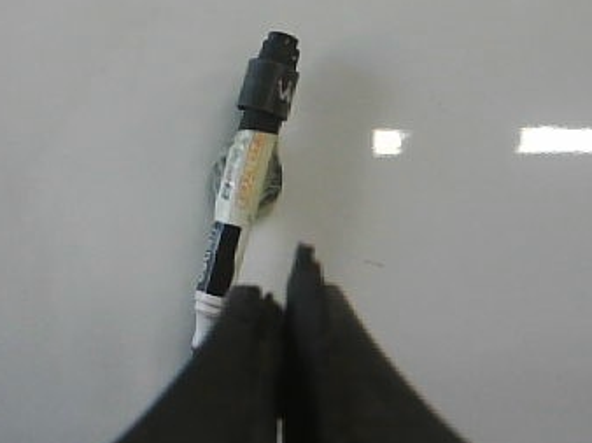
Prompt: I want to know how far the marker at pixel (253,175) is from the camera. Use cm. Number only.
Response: 34.4

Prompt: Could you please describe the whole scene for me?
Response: A white and black marker lies at a slant on a smooth, pale surface, with a small dark rounded object partly hidden beneath it. Dark, blurry gripper fingers reach in from the bottom of the view. Bright reflections of light show on the right side of the surface.

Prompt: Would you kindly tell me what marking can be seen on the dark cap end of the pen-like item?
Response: There is a light-coloured marking that looks like a letter W on it.

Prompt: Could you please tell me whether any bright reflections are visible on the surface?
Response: Yes, bright white reflections are visible on the right side.

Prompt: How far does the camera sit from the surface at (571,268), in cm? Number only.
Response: 36.0

